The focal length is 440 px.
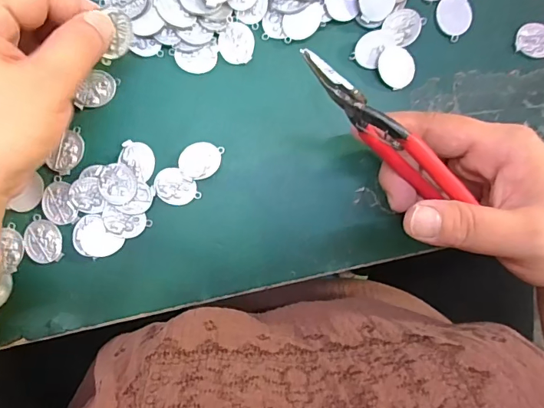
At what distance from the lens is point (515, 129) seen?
0.216 m

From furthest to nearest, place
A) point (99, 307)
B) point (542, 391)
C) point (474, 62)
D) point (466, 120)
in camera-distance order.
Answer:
point (474, 62), point (99, 307), point (466, 120), point (542, 391)

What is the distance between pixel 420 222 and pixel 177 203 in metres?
0.135

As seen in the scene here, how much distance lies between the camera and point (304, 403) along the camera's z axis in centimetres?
16.8

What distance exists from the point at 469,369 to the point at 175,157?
18.3 cm

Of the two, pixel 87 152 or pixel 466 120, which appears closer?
pixel 466 120

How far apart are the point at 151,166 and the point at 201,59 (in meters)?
0.071

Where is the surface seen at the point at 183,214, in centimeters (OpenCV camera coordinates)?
(-5.4, 0.6, 26.0)

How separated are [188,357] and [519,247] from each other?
150 mm

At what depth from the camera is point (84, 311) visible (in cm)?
25.1

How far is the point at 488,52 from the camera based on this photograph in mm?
286

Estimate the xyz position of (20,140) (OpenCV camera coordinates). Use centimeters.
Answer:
(-10.1, -2.5, 16.7)

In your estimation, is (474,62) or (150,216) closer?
(150,216)

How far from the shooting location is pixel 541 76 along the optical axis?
29.0 cm

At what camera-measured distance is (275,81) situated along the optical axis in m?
0.266

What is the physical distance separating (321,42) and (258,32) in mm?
38

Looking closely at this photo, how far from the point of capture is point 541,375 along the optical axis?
0.176m

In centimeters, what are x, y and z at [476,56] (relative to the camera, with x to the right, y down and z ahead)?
(12.6, -9.2, 28.5)

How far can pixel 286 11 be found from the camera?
0.263m

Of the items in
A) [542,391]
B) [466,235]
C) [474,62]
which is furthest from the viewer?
[474,62]

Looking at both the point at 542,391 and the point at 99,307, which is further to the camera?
the point at 99,307

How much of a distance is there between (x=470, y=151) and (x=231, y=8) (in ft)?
0.507

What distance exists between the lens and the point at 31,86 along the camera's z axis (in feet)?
0.546
